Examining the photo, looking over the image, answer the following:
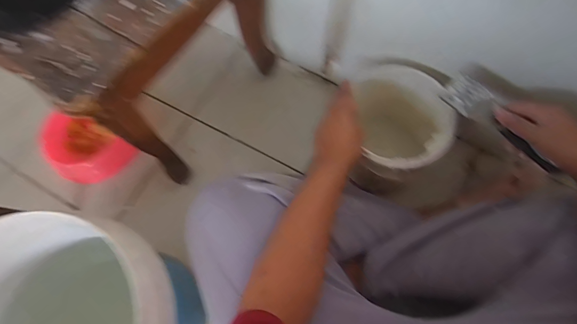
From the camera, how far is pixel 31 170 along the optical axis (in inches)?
30.29

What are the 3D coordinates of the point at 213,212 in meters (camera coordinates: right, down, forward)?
(-0.099, 0.067, 0.441)

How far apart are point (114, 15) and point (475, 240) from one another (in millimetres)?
574

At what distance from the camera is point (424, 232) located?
52.0cm

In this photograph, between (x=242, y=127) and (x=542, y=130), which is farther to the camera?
(x=242, y=127)

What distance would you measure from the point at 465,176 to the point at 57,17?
73.6cm

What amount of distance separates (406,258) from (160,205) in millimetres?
505

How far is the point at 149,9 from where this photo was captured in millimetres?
415

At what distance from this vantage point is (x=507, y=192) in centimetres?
56.2

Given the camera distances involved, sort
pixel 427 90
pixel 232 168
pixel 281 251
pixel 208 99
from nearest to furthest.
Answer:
pixel 281 251
pixel 427 90
pixel 232 168
pixel 208 99

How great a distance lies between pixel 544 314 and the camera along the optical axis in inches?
15.99

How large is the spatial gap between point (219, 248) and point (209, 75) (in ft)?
1.77

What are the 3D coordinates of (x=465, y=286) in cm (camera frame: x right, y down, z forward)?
(25.3, 17.9, 47.8)

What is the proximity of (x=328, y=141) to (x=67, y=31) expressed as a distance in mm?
364

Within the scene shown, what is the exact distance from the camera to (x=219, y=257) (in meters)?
0.43

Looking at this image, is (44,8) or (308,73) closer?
(44,8)

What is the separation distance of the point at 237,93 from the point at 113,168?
13.39 inches

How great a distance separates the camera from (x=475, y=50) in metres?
0.51

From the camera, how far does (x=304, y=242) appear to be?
0.40 meters

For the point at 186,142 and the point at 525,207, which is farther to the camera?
the point at 186,142

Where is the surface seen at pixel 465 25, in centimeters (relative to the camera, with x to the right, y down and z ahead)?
(24.7, -19.0, 46.5)

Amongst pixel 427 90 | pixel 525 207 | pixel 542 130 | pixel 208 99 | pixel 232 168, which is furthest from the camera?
pixel 208 99

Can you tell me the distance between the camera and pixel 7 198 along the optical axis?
28.18 inches
